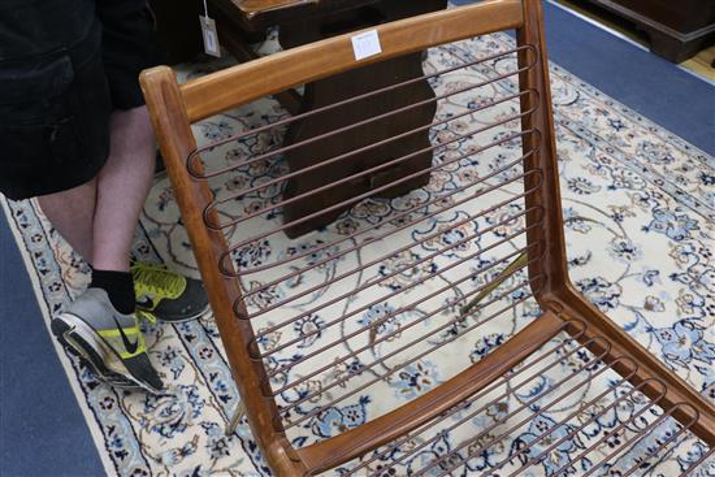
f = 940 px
How far is point x=625, y=116 from where the picture was taken?
[1] 8.4 feet [2] 1.9 feet [3] 4.0 feet [4] 17.8 feet
[1] 8.4 feet
what's the gap in depth from the black sock seen at x=116, y=289 to point x=623, y=281
[1] 1.8 feet [2] 6.3 feet [3] 1.0 feet [4] 3.4 feet
[3] 1.0 feet
How far away from the viewer does the hanging paper tag seen at x=209, y=37 sit?
[1] 6.0 feet [2] 11.7 feet [3] 3.0 feet
[1] 6.0 feet
Relative to the camera, is point x=66, y=78 farther off than the shoe sole seen at x=94, y=348?
[1] No [2] Yes
[1] No
